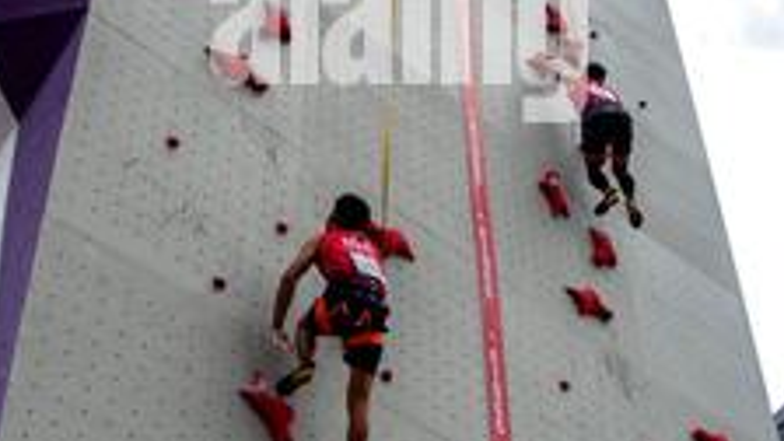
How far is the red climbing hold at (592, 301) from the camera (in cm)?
659.4
